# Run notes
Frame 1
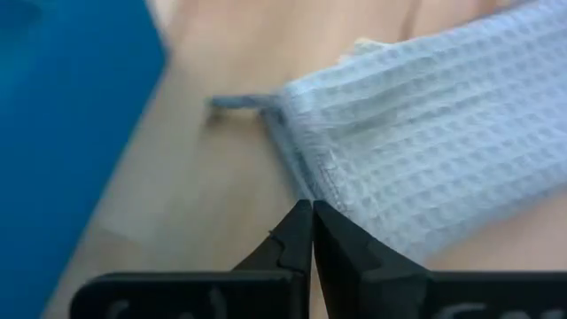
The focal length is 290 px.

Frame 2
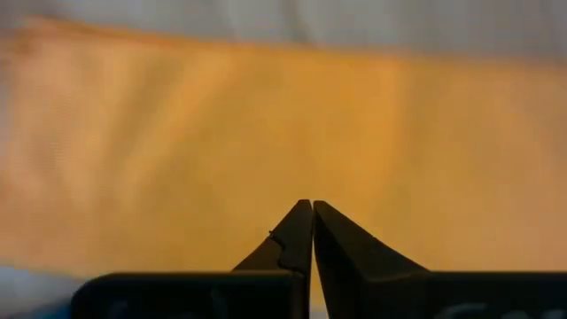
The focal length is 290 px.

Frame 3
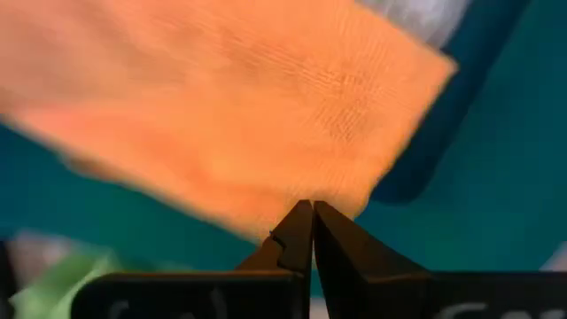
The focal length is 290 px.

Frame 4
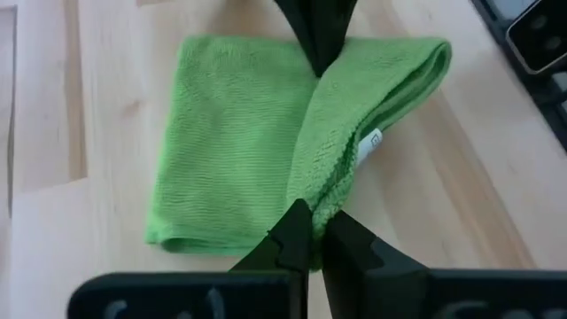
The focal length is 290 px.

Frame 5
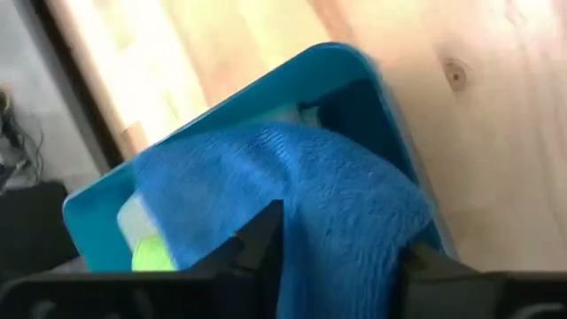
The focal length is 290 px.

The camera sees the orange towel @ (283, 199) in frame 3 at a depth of 11.7 cm.
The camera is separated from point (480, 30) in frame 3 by 11.0 cm.
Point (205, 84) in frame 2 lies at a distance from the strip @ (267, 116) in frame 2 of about 4.0 cm.
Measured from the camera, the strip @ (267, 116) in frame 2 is 16.4 cm away.
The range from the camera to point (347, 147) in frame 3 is 11.0 cm.
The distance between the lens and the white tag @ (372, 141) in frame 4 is 12.1 cm.
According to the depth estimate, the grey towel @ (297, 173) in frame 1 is 13.2 cm from the camera.
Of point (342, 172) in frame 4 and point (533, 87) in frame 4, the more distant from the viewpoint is point (533, 87) in frame 4.
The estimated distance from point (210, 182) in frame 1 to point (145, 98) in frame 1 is 5.4 cm.
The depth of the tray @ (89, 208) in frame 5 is 22.9 cm.
